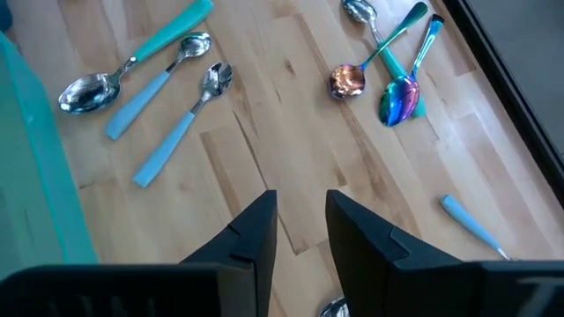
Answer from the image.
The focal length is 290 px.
If horizontal pixel positions are counted from the image's right edge, is the teal-green handle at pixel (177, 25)'s value smaller or larger than the gripper's? Answer: larger
Viewing the camera frame through a mirror by mistake, on which side of the gripper would the teal-green handle seem to be, left or right? Answer: right
